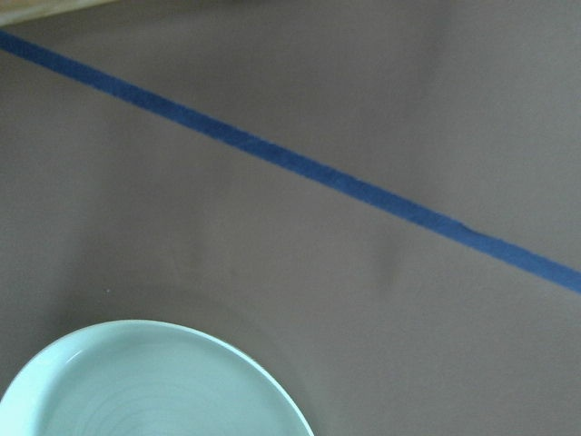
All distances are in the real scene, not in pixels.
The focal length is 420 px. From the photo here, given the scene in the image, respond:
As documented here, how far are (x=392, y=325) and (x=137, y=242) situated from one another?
5.62 inches

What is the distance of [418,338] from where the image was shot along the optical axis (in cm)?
21.6

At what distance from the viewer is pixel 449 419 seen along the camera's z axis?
21.7 centimetres

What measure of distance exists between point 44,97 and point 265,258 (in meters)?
0.150

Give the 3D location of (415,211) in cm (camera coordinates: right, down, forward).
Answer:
(6.2, -0.5, 21.2)

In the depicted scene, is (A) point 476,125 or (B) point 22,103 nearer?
(A) point 476,125

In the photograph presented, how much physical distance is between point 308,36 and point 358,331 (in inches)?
5.99

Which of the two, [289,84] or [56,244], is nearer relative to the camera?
[289,84]

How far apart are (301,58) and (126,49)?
93 mm

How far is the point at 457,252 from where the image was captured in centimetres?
21.1

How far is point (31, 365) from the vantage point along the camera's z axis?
0.221 metres

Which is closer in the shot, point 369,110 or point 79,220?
point 369,110

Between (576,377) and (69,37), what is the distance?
31.3 centimetres

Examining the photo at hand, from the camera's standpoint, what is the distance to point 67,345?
223mm

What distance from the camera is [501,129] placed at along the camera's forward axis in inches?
8.03

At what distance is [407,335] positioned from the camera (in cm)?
21.7

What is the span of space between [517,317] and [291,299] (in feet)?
0.370

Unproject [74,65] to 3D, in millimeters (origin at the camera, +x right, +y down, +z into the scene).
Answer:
(-116, -83, 227)

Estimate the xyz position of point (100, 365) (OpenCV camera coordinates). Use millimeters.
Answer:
(-105, 80, 232)

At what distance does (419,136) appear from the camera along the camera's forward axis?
0.685 feet

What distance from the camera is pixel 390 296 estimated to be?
0.709ft
